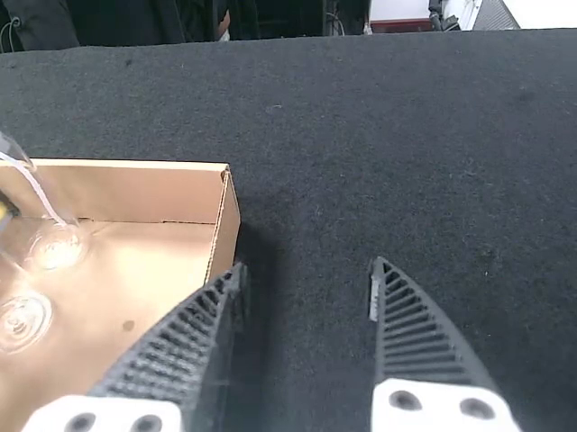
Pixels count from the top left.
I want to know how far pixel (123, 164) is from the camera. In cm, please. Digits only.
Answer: 22.7
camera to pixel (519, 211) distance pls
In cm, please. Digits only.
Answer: 25.2
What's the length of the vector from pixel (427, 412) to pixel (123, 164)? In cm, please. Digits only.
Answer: 20.5
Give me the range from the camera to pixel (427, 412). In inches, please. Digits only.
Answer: 2.9
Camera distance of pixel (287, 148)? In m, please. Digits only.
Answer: 0.292
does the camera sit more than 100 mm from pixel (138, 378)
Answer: No
